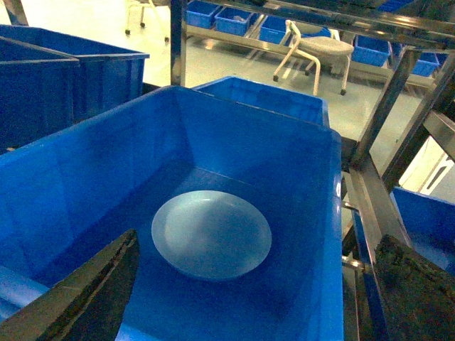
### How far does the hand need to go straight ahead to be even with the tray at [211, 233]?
10.9 inches.

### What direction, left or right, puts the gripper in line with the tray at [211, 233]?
Left.

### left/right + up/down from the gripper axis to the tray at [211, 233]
1.8 inches to the left / 9.5 inches down.

